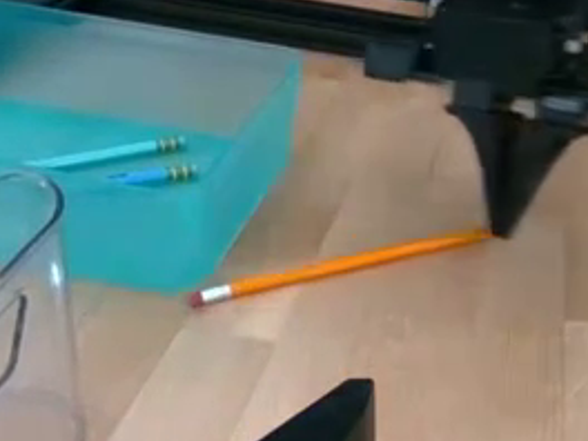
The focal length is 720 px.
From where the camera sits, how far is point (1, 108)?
0.539 meters

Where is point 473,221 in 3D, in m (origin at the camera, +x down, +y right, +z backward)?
(0.000, 0.111, -0.437)

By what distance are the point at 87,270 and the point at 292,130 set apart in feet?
0.664

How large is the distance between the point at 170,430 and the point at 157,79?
27.9cm

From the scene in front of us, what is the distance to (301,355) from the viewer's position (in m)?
0.340

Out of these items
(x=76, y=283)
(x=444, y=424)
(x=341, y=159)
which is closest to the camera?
(x=444, y=424)

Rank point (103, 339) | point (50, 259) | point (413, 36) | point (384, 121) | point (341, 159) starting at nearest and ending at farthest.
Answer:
point (50, 259) → point (103, 339) → point (341, 159) → point (384, 121) → point (413, 36)

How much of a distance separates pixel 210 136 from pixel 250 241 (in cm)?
11.8

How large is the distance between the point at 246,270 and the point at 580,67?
0.201m

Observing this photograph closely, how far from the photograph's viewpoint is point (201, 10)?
2.250 ft

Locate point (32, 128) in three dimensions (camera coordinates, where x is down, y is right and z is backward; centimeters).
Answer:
(-5.8, -16.6, -51.7)

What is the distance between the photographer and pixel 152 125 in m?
0.522

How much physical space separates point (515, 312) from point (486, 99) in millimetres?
112

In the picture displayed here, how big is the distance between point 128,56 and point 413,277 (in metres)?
0.250

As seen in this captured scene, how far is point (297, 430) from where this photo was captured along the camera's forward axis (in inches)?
3.33

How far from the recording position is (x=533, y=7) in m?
0.317

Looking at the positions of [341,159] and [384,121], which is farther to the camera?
[384,121]

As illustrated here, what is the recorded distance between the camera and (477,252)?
41.0 centimetres

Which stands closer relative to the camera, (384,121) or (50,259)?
(50,259)

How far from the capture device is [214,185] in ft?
1.213

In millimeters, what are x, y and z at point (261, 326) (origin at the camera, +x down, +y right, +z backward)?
(52, -15, -358)

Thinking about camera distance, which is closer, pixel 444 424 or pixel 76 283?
pixel 444 424

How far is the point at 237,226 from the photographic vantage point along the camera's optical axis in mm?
415
